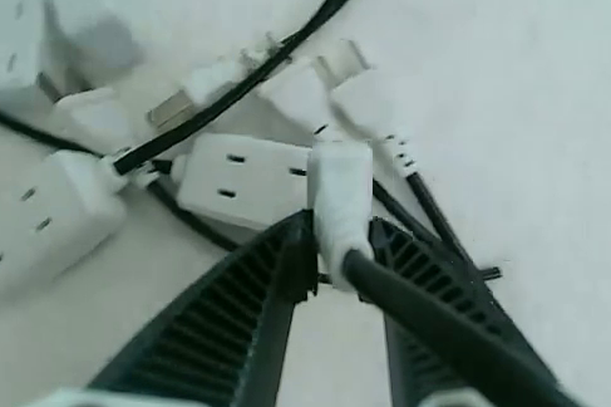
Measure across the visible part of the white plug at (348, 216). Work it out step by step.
True span ≈ 1.3 cm
Edges: (314, 216), (371, 216)
Apparent span = 371 - 314 = 57 px
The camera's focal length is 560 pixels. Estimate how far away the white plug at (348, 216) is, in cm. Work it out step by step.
Depth = focal length · true span / apparent span = 560 · 1.3 / 57 = 12.8 cm
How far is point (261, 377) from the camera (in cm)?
9.4
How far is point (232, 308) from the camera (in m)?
0.099
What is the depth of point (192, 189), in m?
0.183
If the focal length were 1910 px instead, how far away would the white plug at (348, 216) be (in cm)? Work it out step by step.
Depth = focal length · true span / apparent span = 1910 · 1.3 / 57 = 43.6 cm
